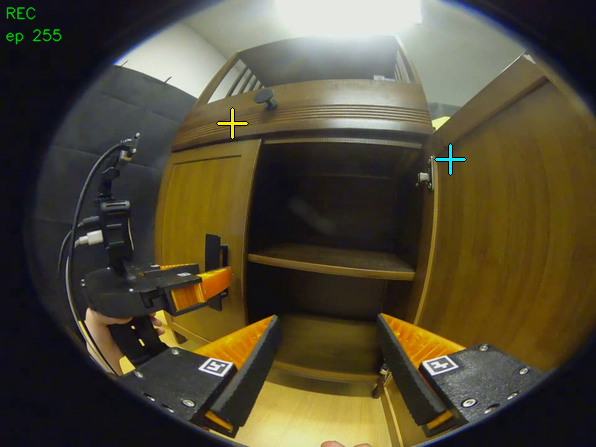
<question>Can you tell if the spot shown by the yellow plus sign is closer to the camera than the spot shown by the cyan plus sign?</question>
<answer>Nope</answer>
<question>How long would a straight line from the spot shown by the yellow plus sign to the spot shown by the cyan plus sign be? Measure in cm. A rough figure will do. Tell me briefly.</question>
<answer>Straight line: 40 cm.</answer>
